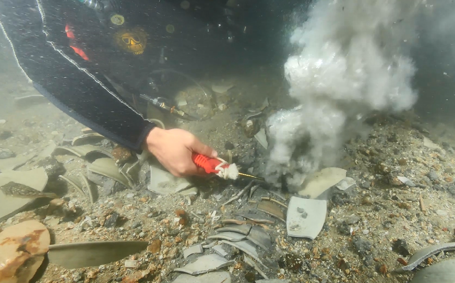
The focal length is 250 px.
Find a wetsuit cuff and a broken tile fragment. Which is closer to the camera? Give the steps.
Wetsuit cuff: pixel (144, 135), depth ≈ 48.2 cm
Broken tile fragment: pixel (206, 264), depth ≈ 36.6 cm
Depths: 36.6 < 48.2
Answer: broken tile fragment
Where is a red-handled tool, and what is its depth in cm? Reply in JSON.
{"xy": [218, 166], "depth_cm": 44.6}
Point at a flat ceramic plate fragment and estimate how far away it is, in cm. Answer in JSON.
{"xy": [93, 252], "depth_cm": 36.8}
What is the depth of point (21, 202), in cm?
48.0
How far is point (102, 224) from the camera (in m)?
0.448
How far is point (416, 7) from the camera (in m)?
0.499
